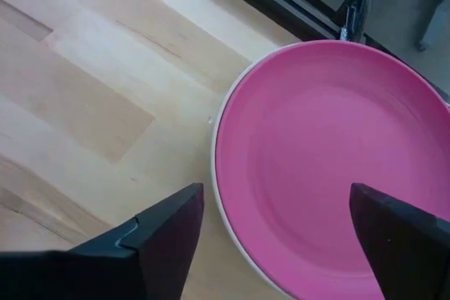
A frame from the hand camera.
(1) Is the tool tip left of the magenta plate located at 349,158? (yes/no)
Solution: Yes.
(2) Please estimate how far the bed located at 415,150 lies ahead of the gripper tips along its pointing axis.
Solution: No bed in view.
